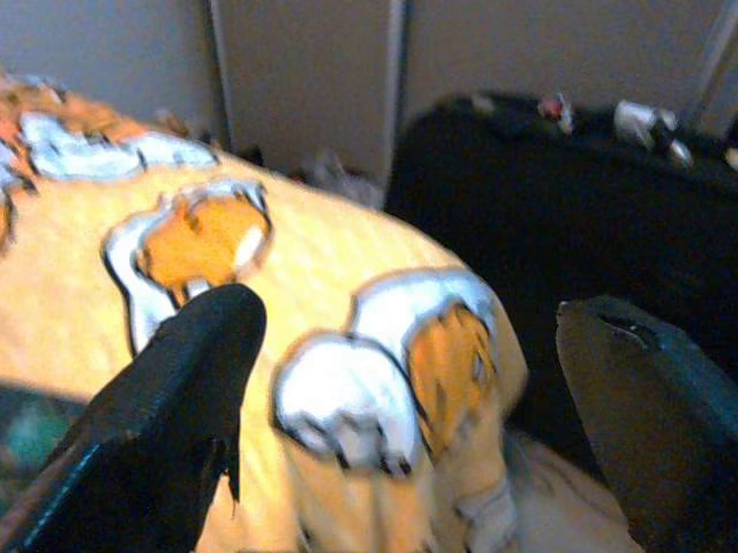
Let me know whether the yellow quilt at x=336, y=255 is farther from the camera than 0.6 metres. no
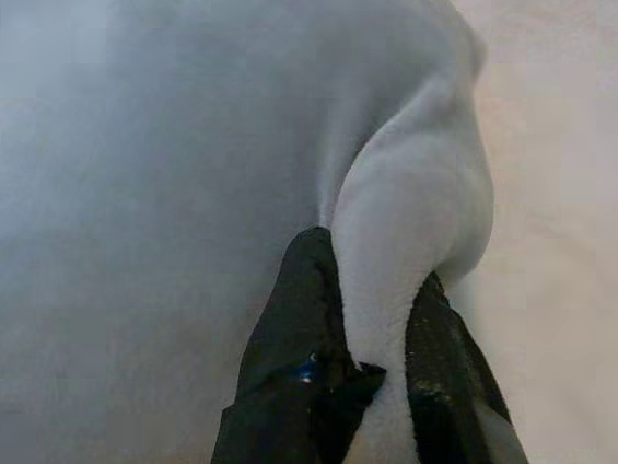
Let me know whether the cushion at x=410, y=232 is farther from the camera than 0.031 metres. yes
